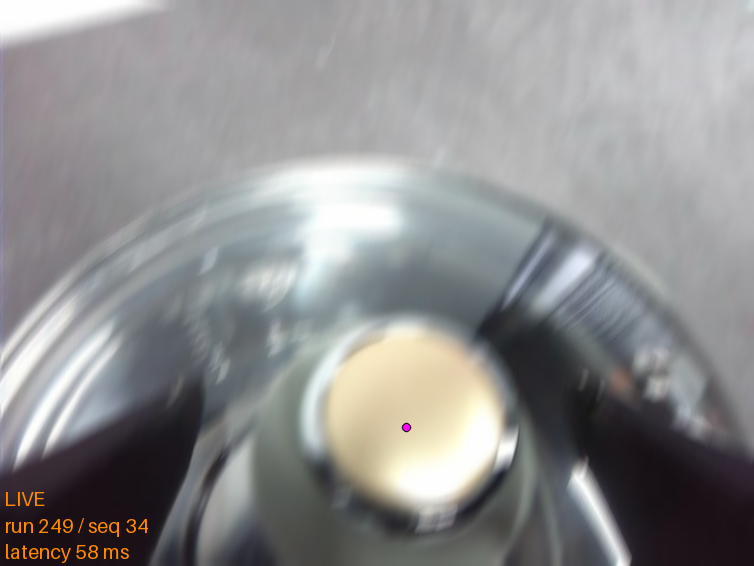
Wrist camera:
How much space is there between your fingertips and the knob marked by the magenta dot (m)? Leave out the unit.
0.018
